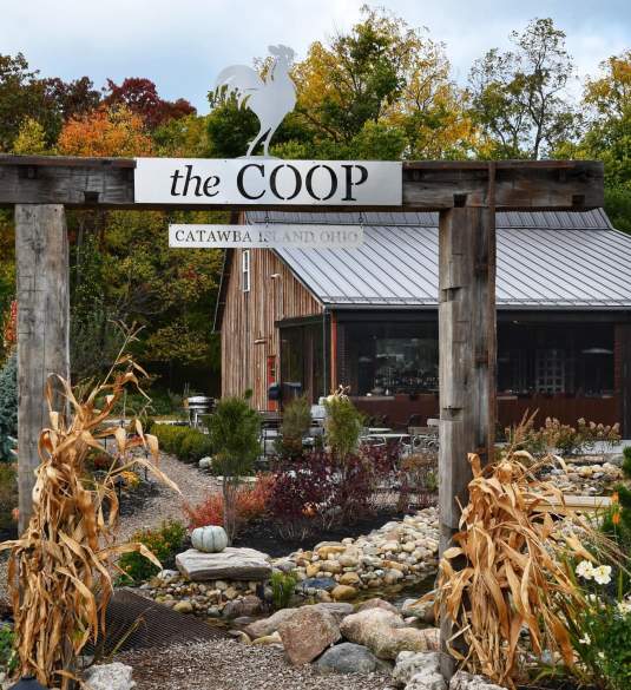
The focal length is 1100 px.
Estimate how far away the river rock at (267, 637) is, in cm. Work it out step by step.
Opposite edges: (251, 639), (282, 639)
Actual size ≈ 21.1 cm
Apparent size = 282 − 251 = 31 px
Distance from the camera = focal length × actual size ÷ apparent size = 1100 × 21.1 ÷ 31 = 748.7 cm
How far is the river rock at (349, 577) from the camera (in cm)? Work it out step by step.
Opposite edges: (339, 580), (360, 580)
Actual size ≈ 19.7 cm
Apparent size = 360 − 339 = 21 px
Distance from the camera = focal length × actual size ÷ apparent size = 1100 × 19.7 ÷ 21 = 1031.9 cm
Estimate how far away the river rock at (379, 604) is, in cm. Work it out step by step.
Opposite edges: (355, 609), (398, 610)
Actual size ≈ 32.2 cm
Apparent size = √((398 − 355)² + (610 − 609)²) = 43 px
Distance from the camera = focal length × actual size ÷ apparent size = 1100 × 32.2 ÷ 43 = 823.7 cm
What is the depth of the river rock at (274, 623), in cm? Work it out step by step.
Opposite edges: (246, 633), (297, 610)
Actual size ≈ 41.5 cm
Apparent size = √((297 − 246)² + (633 − 610)²) = 56 px
Distance from the camera = focal length × actual size ÷ apparent size = 1100 × 41.5 ÷ 56 = 815.2 cm
